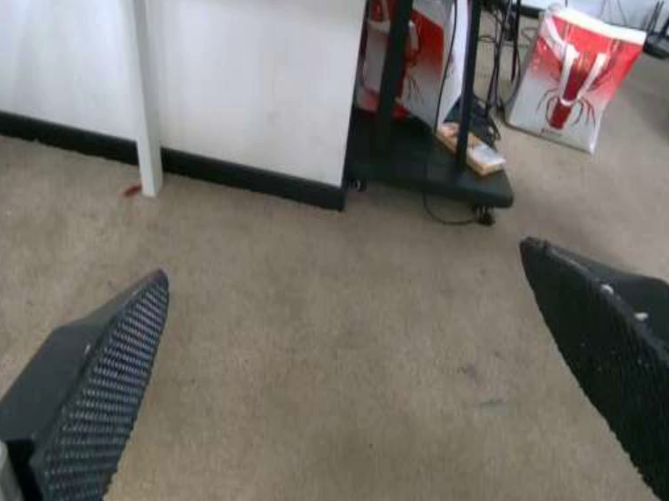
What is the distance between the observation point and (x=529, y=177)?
1269 mm

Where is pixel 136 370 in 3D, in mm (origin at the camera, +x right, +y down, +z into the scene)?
(-47, 22, 99)

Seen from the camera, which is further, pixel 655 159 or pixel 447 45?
pixel 655 159

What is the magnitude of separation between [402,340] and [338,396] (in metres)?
0.161

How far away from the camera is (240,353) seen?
69.2 cm

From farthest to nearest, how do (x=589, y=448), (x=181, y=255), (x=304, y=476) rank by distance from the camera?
(x=181, y=255) → (x=589, y=448) → (x=304, y=476)

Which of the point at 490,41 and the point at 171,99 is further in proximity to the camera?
the point at 490,41

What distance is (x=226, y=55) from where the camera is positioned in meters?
0.845

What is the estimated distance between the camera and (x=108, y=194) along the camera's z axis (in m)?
0.890

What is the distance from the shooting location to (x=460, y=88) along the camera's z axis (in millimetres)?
1039

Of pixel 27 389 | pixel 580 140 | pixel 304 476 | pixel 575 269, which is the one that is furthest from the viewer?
pixel 580 140

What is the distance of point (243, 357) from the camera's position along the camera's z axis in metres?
0.688

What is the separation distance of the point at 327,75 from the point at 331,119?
0.239 ft

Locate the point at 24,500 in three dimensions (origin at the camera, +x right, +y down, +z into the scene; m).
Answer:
(-0.051, 0.031, 0.068)

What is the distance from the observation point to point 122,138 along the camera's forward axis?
0.951 meters

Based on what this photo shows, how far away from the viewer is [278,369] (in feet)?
2.250

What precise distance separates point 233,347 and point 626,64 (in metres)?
1.324

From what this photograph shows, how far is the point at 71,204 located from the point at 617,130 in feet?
5.899

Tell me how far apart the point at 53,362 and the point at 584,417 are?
830mm

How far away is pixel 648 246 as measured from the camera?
1136 millimetres

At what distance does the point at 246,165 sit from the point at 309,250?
8.62 inches

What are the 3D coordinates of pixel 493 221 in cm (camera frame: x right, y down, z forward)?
(38.9, -5.4, 107.3)

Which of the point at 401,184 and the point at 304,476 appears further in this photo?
the point at 401,184
